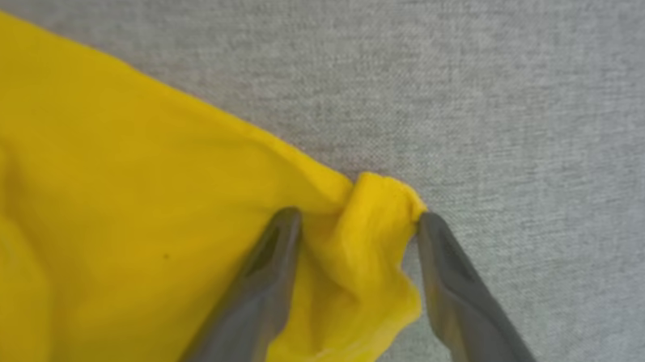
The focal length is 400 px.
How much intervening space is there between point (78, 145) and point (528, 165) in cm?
10.1

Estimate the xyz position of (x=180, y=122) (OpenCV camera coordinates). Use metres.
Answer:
(-0.028, -0.012, 0.081)

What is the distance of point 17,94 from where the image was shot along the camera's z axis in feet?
0.242

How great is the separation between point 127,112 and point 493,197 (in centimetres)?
8.5

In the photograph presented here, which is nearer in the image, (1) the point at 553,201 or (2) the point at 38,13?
(2) the point at 38,13

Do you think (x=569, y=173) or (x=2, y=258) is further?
(x=569, y=173)

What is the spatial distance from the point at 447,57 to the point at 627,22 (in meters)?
0.052

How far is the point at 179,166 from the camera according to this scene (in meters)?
0.083

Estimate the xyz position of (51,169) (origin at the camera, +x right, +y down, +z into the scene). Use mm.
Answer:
(-51, -2, 77)

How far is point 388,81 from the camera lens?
8.7cm

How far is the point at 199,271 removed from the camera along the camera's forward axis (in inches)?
3.50

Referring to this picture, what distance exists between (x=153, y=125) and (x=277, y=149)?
2.5 cm

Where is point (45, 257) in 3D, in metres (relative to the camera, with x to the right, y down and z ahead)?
(-0.055, 0.015, 0.081)

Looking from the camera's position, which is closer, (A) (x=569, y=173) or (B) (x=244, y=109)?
(B) (x=244, y=109)

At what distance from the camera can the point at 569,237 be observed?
0.108m

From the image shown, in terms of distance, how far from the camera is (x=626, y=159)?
106mm

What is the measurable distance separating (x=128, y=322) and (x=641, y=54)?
14.1 cm

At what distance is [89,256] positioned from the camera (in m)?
0.082

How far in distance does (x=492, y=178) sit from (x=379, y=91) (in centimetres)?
3.7

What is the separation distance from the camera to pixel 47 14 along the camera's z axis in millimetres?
72

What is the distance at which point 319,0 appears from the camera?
0.081 m
